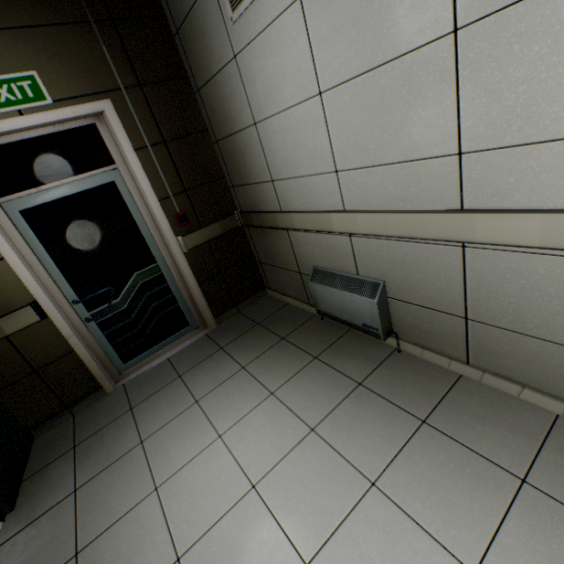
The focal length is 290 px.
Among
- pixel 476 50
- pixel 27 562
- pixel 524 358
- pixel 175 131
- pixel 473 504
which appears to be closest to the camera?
pixel 476 50

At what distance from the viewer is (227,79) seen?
2.50 metres

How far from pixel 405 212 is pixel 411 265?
0.39 metres

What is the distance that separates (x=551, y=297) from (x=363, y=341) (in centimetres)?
142

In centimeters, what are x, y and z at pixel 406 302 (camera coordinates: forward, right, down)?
(214, 91, 15)

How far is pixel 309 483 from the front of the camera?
1710mm

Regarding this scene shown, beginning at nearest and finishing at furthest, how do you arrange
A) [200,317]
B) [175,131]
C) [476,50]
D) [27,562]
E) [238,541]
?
[476,50] < [238,541] < [27,562] < [175,131] < [200,317]

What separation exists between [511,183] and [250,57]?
76.7 inches

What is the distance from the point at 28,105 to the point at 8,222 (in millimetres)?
966

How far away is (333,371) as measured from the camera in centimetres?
242

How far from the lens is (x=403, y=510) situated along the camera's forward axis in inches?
57.8

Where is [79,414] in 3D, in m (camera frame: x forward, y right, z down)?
(2.91, -2.03, 1.33)

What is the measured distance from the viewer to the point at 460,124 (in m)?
1.36

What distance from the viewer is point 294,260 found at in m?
3.08

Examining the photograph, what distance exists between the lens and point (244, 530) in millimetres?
1592

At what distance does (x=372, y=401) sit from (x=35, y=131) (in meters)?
3.48

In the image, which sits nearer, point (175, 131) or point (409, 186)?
point (409, 186)

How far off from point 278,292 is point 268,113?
205 cm

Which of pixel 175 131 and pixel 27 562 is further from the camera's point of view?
pixel 175 131

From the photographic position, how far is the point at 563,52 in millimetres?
1020

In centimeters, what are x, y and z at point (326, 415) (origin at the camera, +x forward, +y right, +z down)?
(207, 32, 94)

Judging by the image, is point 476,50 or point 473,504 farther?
point 473,504

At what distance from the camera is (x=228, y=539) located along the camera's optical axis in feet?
5.18
